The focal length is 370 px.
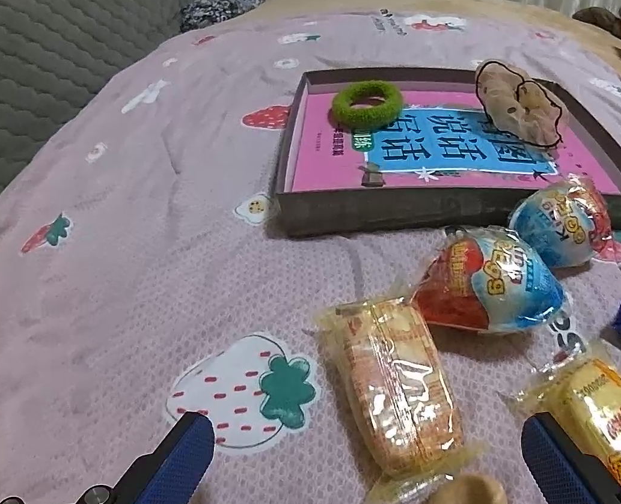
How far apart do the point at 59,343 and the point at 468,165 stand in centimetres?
33.7

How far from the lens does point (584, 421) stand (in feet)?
0.351

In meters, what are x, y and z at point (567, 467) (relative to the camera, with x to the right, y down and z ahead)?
(0.062, 0.052, 0.064)

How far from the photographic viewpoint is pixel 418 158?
298 mm

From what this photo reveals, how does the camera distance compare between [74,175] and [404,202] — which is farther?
[74,175]

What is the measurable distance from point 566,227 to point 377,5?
1002 millimetres

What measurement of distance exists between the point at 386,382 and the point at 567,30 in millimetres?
1243

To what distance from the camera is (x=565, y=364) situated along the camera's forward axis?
0.140 m

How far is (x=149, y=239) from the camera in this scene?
26.4 cm

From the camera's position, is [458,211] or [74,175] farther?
[74,175]

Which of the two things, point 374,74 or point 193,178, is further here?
point 374,74

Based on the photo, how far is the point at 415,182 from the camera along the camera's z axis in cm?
27.6

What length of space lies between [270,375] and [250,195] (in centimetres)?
15.8

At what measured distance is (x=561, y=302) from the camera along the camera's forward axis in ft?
0.497

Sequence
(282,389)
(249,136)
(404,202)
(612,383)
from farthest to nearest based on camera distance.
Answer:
(249,136)
(404,202)
(282,389)
(612,383)

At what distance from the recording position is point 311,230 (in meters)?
0.256

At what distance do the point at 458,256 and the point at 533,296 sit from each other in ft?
0.134

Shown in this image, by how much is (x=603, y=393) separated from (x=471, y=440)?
0.064m

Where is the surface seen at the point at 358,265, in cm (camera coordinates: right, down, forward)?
(3.0, 0.8, 22.8)

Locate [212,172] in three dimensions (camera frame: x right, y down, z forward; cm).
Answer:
(-8.8, -7.2, 32.0)

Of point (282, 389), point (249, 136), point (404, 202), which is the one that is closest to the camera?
point (282, 389)

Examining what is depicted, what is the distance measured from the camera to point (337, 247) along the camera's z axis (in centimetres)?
24.2

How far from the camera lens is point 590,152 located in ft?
0.946
